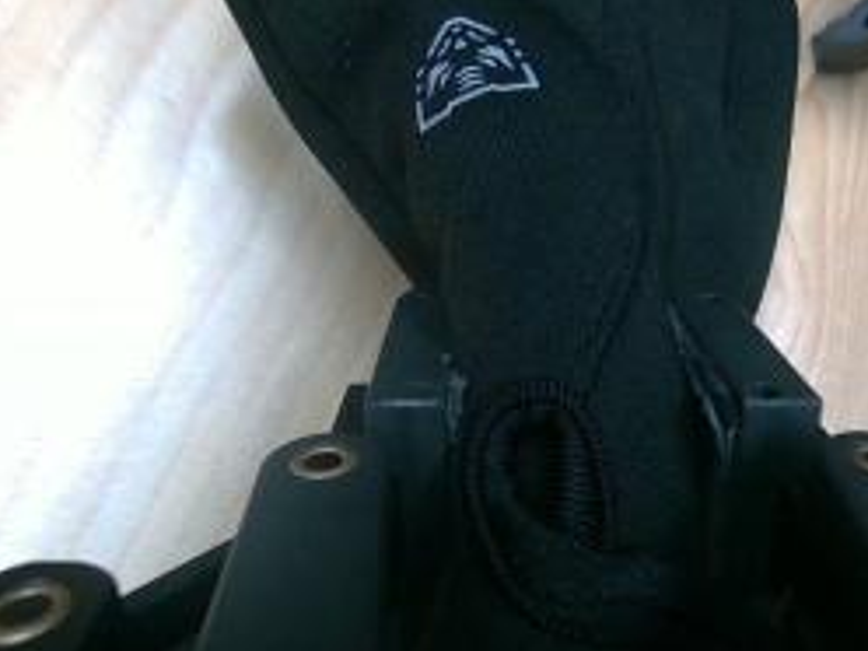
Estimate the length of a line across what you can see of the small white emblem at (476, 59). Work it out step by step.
Actual size ≈ 1.4 cm
Edge pixels: (417, 83), (515, 44)
Apparent size = √((515 − 417)² + (83 − 44)²) = 105 px
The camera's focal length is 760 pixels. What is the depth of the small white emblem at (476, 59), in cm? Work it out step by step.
Distance from the camera = focal length × actual size / apparent size = 760 × 1.4 / 105 = 10.1 cm
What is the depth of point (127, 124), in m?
0.15
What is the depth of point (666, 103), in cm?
11.1
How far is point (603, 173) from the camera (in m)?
0.10
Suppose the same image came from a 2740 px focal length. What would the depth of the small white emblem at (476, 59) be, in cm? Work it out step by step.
Distance from the camera = focal length × actual size / apparent size = 2740 × 1.4 / 105 = 36.5 cm
